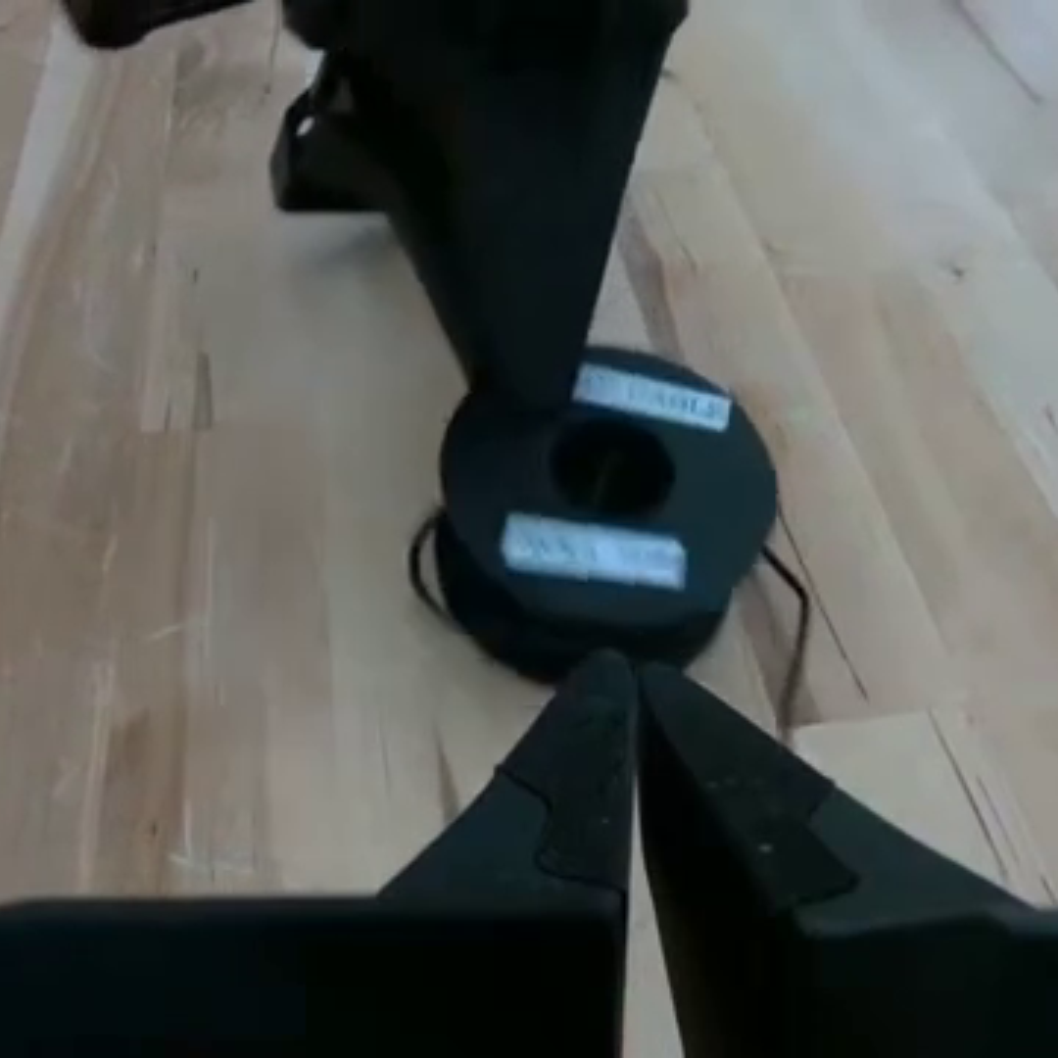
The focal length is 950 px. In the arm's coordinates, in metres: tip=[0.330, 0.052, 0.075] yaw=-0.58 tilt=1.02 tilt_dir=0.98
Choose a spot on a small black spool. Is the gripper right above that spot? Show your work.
Small black spool: at (636, 480)
Where the gripper would land: (595, 910)
Offset right in the image ≈ 0.010 m
Offset up in the image ≈ 0.080 m
Image right, in the arm's axes = (cos(yaw), sin(yaw)) = (cos(-0.58), sin(-0.58)) = (0.836, -0.548)
Image up, in the arm's axes = (-sin(yaw), cos(yaw)) = (0.548, 0.836)
Move = offset right × image right + offset up × image up = 0.010 × (0.836, -0.548) + 0.080 × (0.548, 0.836) = (0.052, 0.061) m
Goal = tip + move = (0.330, 0.052) + (0.052, 0.061) = (0.382, 0.113) m
Length of the move = √(0.052² + 0.061²) = 0.080 m
Lined up (within 0.02 m)? 0.080 ≥ 0.02, so no
